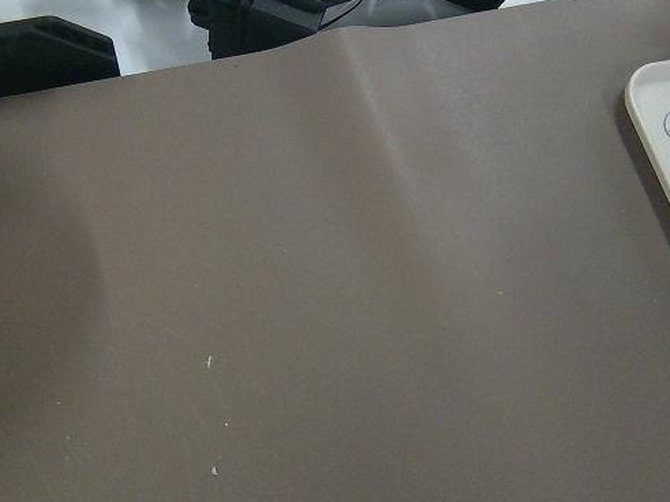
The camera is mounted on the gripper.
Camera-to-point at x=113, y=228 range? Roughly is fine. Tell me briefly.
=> About 39 cm from the camera.
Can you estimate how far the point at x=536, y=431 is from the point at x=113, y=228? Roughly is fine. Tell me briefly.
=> They're about 29 cm apart.
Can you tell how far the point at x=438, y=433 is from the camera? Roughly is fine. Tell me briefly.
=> I'd estimate 39 cm.
